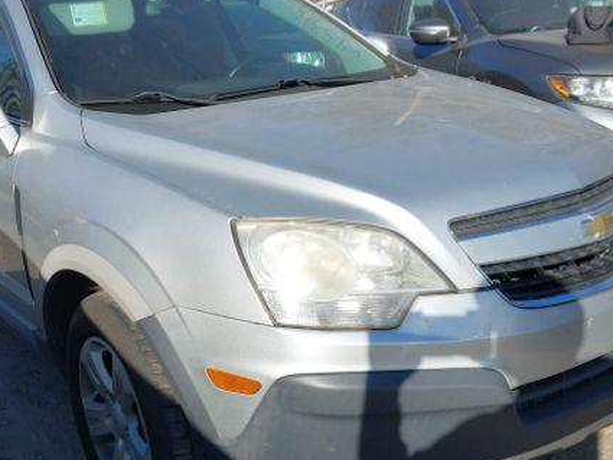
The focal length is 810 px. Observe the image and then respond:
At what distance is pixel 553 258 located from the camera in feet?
6.75

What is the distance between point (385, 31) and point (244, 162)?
174 inches

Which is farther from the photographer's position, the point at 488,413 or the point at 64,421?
the point at 64,421

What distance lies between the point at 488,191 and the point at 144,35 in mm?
1654

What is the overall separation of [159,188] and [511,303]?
94 cm

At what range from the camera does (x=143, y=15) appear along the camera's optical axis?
10.5 ft

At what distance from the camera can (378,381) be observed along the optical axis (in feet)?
6.02

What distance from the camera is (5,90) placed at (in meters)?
3.05

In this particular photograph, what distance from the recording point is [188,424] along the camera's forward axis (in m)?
2.07

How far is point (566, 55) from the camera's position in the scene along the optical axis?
4380 millimetres

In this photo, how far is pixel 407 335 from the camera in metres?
1.87

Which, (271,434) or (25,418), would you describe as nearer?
(271,434)

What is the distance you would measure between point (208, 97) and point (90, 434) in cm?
120

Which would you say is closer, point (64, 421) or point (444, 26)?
point (64, 421)

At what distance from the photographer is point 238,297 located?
1885 mm

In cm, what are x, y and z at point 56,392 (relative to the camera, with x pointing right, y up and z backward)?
(-108, -71, -347)

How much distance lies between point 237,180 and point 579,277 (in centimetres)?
90

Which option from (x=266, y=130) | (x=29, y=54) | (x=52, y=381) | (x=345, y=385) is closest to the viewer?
(x=345, y=385)

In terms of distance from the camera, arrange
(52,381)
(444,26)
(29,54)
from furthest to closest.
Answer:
1. (444,26)
2. (52,381)
3. (29,54)

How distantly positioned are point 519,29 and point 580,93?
1094 millimetres

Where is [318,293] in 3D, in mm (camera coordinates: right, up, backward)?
(26, -148, -1890)

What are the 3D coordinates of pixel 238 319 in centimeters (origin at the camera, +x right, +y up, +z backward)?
(-16, -21, -188)

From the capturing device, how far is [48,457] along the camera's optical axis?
117 inches
